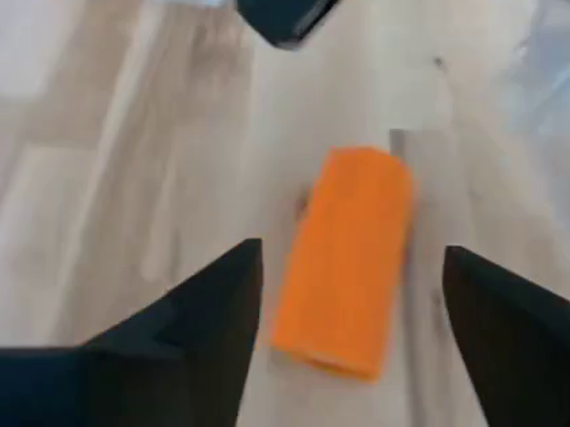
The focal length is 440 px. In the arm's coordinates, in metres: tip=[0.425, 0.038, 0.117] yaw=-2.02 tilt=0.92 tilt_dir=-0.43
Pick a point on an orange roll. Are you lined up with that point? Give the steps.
Orange roll: at (356, 210)
Going straight down, the gripper lands at: (347, 336)
Error right in the image ≈ 0.006 m
Error up in the image ≈ 0.055 m
Image right, in the arm's axes = (cos(yaw), sin(yaw)) = (cos(-2.02), sin(-2.02)) = (-0.434, -0.901)
Image up, in the arm's axes = (-sin(yaw), cos(yaw)) = (0.901, -0.434)
Move = error right × image right + error up × image up = 0.006 × (-0.434, -0.901) + 0.055 × (0.901, -0.434) = (0.047, -0.029) m
Target = tip + move = (0.425, 0.038) + (0.047, -0.029) = (0.472, 0.009) m
Distance to move = √(0.047² + (-0.029)²) = 0.055 m
Lined up (within 0.02 m)? 0.055 ≥ 0.02, so no
